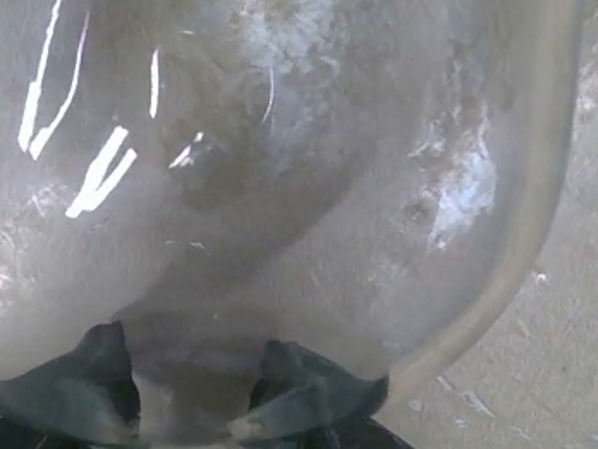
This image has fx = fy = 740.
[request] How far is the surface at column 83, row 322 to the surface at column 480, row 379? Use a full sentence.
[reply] Measured in 3D, the distance from the surface at column 83, row 322 to the surface at column 480, row 379 is 8.3 cm.
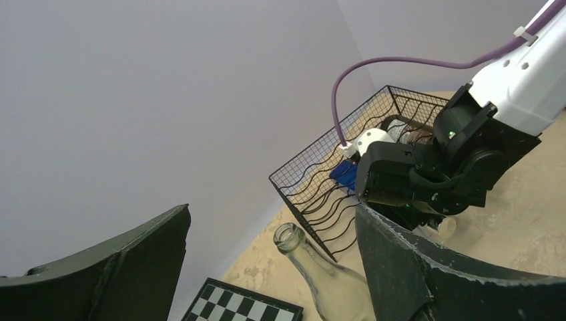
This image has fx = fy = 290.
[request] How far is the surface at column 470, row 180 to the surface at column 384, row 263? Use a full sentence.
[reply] Measured in 3D, the distance from the surface at column 470, row 180 to the surface at column 384, row 263 is 22.0 cm.
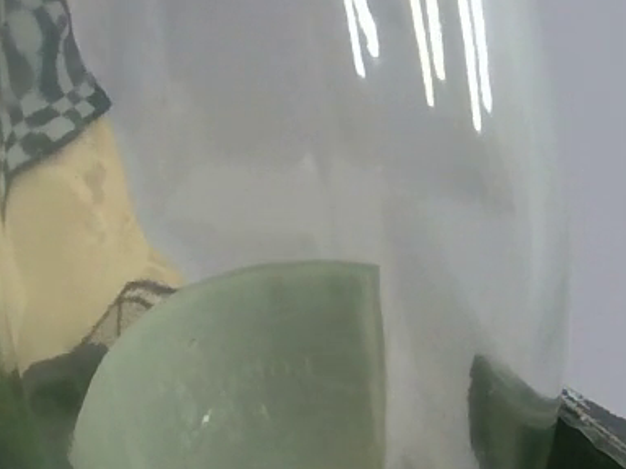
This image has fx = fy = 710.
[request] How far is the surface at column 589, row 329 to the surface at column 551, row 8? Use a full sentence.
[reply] Measured in 3D, the distance from the surface at column 589, row 329 to the surface at column 551, row 8 is 26.2 cm.
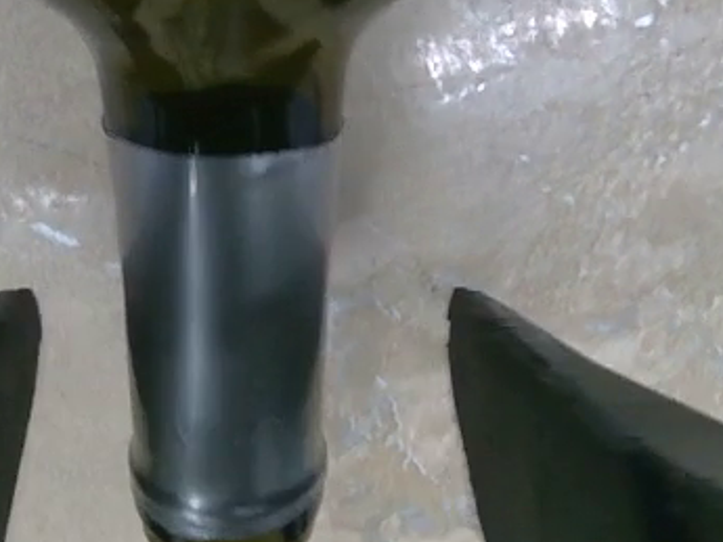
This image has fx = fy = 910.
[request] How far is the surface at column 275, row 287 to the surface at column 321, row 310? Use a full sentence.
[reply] Measured in 3D, the distance from the surface at column 275, row 287 to the surface at column 321, row 310 is 1.2 cm.
